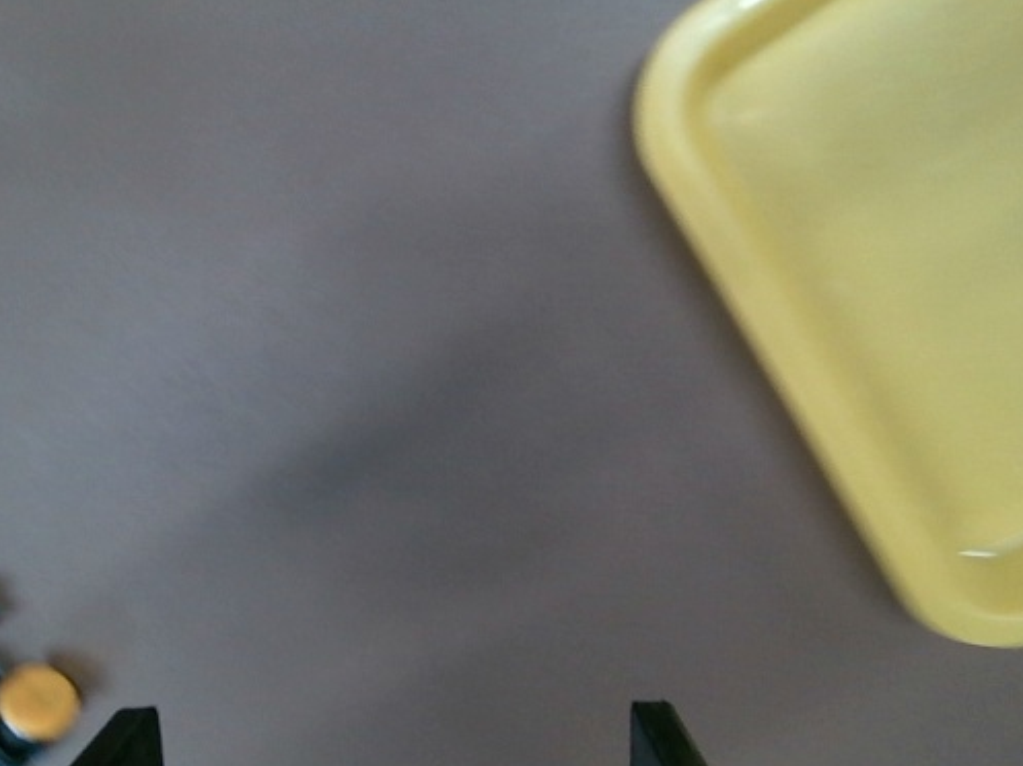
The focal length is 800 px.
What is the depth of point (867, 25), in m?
0.262
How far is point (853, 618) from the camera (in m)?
0.335
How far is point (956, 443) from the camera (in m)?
0.304
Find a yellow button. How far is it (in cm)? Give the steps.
Position in the image: (36, 697)
Edge pixels: (9, 674), (67, 732)
Apparent size = sqrt((67 - 9)**2 + (732 - 674)**2) = 82 px
Physical size ~ 4.3 cm
Distance from the camera = focal length * physical size / apparent size = 800 * 4.3 / 82 = 42.0 cm
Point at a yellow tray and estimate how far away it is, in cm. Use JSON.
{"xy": [871, 116], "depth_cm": 27.1}
